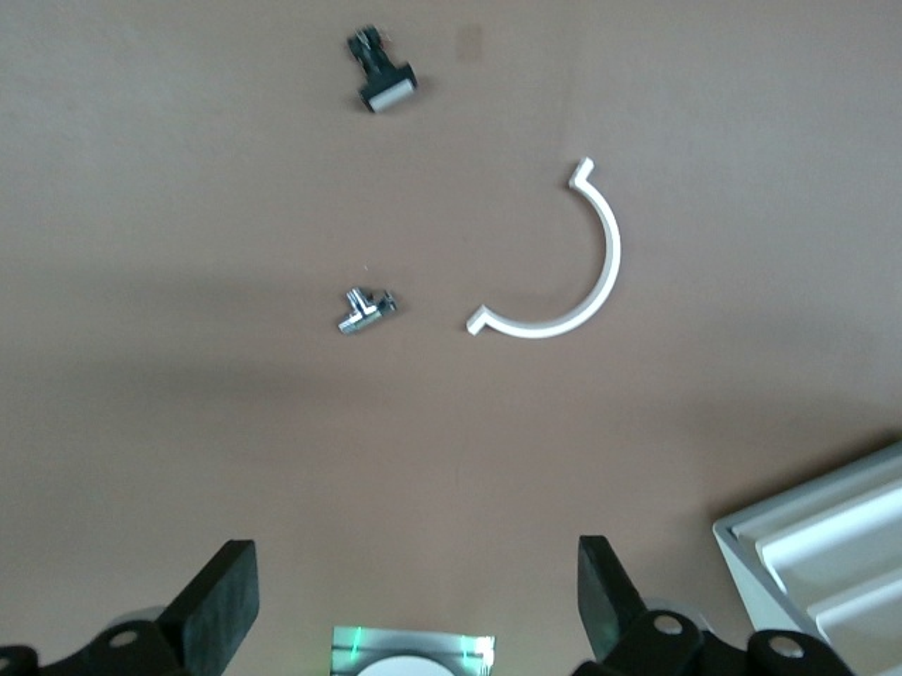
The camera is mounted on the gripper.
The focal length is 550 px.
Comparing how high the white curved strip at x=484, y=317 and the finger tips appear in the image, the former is higher.
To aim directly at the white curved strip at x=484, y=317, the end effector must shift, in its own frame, up.
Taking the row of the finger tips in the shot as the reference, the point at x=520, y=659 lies below it.
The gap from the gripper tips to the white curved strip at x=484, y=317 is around 37.9 cm.
